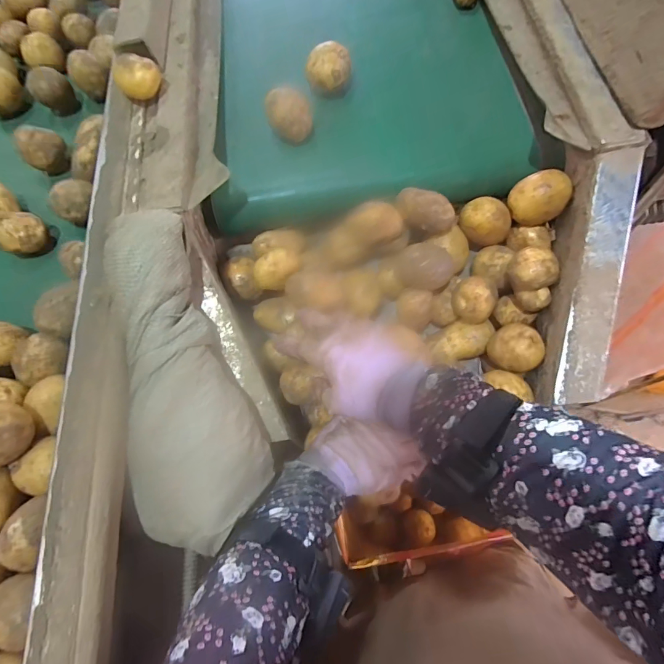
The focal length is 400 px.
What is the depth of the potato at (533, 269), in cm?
43.2
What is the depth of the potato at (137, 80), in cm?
43.9
